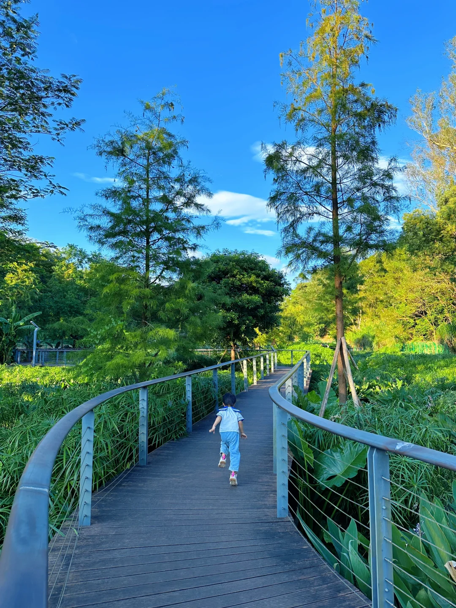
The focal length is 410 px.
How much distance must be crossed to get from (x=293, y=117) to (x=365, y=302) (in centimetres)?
3775

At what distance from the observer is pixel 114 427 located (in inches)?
191

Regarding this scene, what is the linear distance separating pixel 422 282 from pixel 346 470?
25903 millimetres

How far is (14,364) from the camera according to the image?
24531 mm

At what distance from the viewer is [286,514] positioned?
3.41m

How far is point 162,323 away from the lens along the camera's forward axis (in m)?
9.34

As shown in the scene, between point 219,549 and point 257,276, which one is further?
point 257,276

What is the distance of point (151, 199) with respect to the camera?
9594 millimetres

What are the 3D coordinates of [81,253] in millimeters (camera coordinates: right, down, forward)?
(-4375, -1517, 12211)

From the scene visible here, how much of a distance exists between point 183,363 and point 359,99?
726 centimetres

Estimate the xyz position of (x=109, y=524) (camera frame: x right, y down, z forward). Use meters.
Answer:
(-0.92, 1.71, 3.17)

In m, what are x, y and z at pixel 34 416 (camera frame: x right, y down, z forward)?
(-2.76, 1.61, 5.84)

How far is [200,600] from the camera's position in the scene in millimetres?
2193

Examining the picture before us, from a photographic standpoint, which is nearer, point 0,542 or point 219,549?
point 219,549

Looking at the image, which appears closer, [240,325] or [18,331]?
[240,325]

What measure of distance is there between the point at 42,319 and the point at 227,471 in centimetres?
3714

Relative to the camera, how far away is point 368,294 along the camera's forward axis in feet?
138

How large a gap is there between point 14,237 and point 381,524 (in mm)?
8867

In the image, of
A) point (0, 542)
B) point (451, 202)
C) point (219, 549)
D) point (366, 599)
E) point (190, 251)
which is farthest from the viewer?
point (451, 202)

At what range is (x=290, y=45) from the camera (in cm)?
873

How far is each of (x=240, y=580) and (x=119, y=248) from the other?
25.4ft

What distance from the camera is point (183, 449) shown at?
5.63 meters

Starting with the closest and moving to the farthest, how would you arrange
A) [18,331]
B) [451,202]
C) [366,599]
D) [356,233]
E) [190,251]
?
1. [366,599]
2. [356,233]
3. [190,251]
4. [451,202]
5. [18,331]
